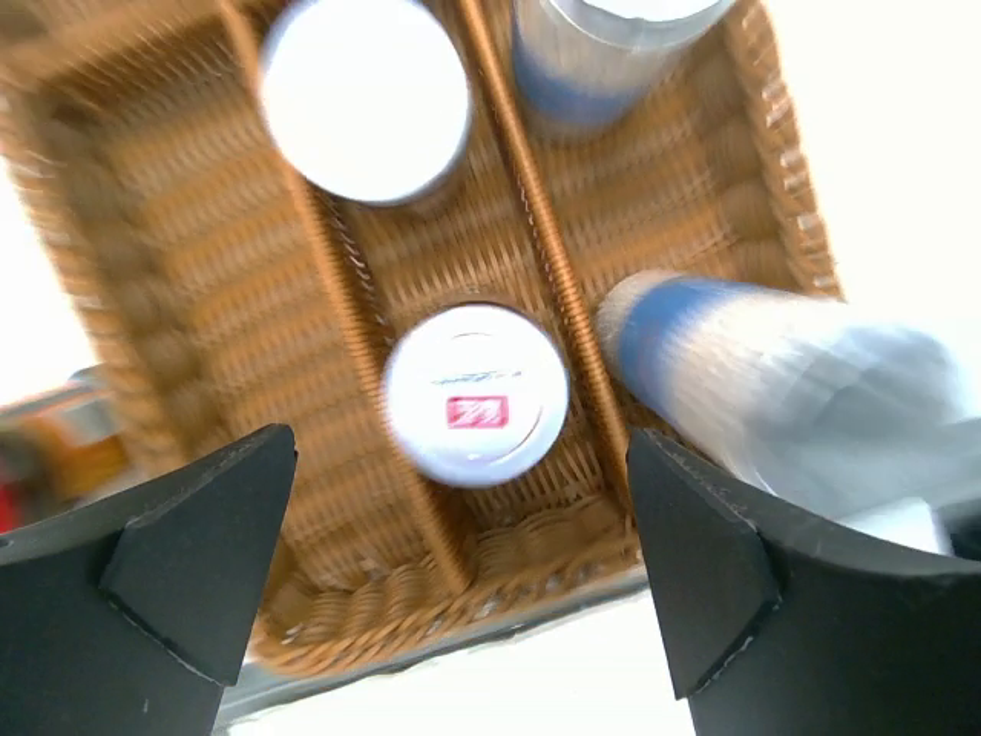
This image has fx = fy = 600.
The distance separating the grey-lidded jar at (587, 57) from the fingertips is 0.109 m.
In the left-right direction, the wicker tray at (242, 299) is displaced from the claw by 0.110 m to the left.
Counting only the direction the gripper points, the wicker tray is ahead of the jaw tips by 0.129 m.
